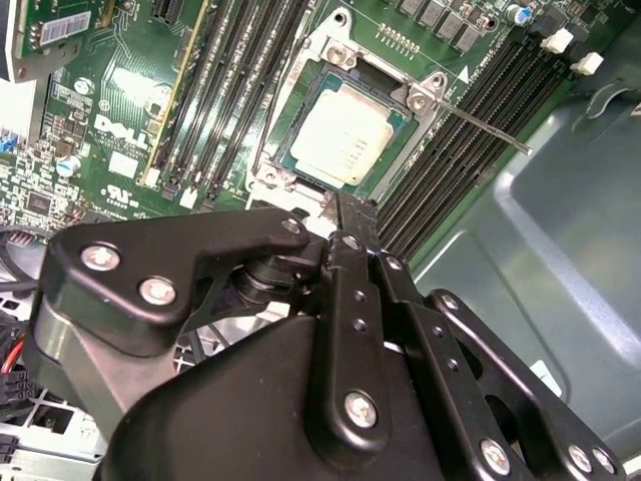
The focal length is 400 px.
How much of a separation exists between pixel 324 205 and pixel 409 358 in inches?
5.55

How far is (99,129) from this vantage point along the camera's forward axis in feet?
0.653

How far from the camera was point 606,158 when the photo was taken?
17.4 centimetres

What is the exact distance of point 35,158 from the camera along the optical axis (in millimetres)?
206

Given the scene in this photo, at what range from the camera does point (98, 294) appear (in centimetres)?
6.4

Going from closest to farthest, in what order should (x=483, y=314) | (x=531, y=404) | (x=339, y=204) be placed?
1. (x=531, y=404)
2. (x=339, y=204)
3. (x=483, y=314)

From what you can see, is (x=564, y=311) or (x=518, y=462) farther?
(x=564, y=311)

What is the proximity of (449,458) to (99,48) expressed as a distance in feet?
0.674

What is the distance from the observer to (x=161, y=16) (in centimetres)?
16.3

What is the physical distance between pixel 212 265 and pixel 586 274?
0.152 meters

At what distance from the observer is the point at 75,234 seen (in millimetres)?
71

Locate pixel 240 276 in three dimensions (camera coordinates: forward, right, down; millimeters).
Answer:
(107, -21, 10)

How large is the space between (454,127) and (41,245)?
0.857 feet

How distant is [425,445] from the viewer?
0.234 ft

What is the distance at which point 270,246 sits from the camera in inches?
4.08

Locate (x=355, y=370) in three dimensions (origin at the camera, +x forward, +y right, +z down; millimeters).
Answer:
(71, 6, 24)

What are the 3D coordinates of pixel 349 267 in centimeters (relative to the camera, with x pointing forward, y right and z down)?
(10.9, 0.8, 0.8)

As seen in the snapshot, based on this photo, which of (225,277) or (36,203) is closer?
(225,277)

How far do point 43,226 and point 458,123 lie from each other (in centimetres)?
24.1

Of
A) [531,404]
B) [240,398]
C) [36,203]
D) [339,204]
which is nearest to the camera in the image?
[240,398]

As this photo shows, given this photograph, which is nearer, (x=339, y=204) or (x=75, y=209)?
(x=339, y=204)

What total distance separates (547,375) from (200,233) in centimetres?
14.6

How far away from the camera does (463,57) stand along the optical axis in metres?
0.187
